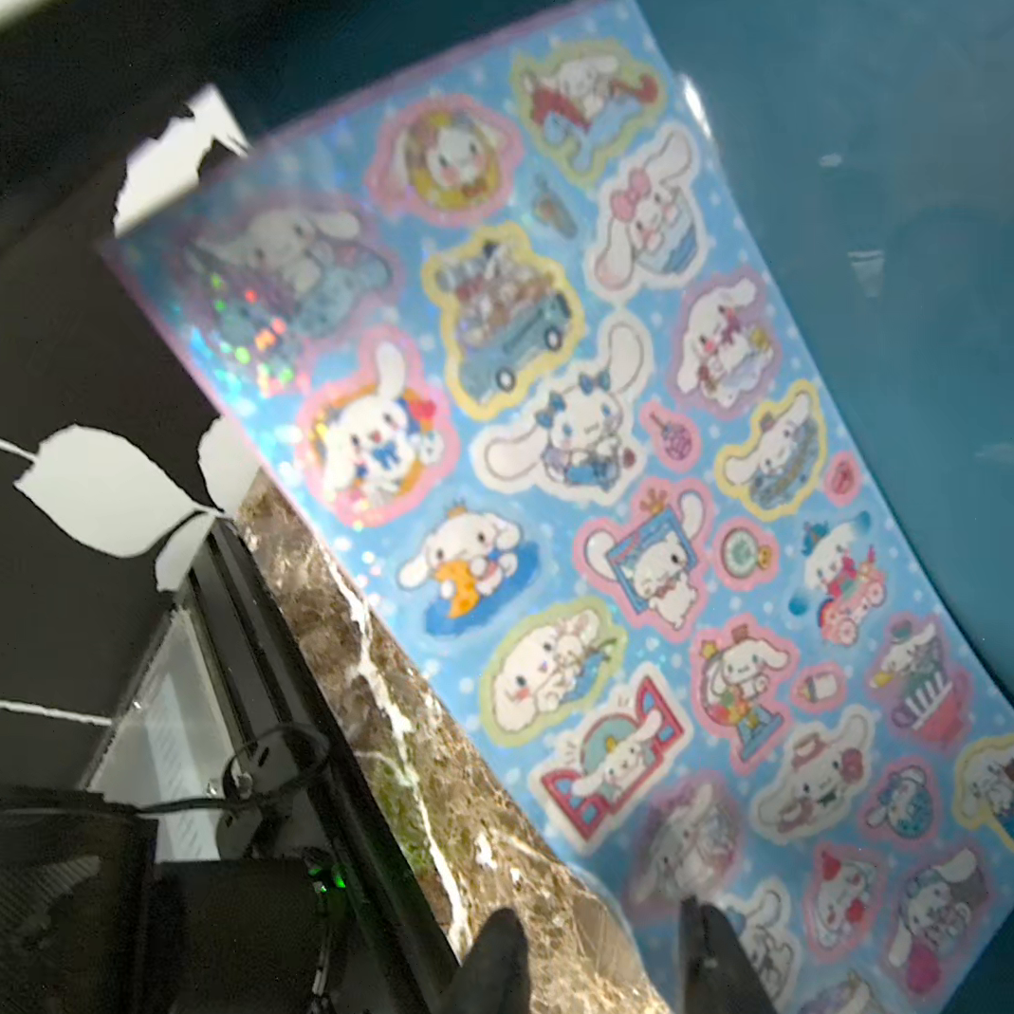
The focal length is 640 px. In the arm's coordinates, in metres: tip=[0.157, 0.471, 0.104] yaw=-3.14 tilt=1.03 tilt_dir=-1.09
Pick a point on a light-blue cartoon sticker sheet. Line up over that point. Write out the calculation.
Light-blue cartoon sticker sheet: pixel (468, 299)
Spot straight below the gripper: (640, 924)
Gap right in the picture ≈ 0.007 m (measured in the arm's xy plane; from this camera angle, the point appears left of the landing spot)
Gap up in the picture ≈ 0.078 m
Picture right, in the arm's axes = (cos(yaw), sin(yaw)) = (cos(-3.14), sin(-3.14)) = (-1.000, -0.002)
Picture up, in the arm's axes = (-sin(yaw), cos(yaw)) = (0.002, -1.000)
Move = gap right × picture right + gap up × picture up = 0.007 × (-1.000, -0.002) + 0.078 × (0.002, -1.000) = (-0.007, -0.078) m
Target = tip + move = (0.157, 0.471) + (-0.007, -0.078) = (0.150, 0.393) m
Length of the move = √((-0.007)² + (-0.078)²) = 0.078 m
Lined up before the move (within 0.02 m)? 0.078 ≥ 0.02, so no
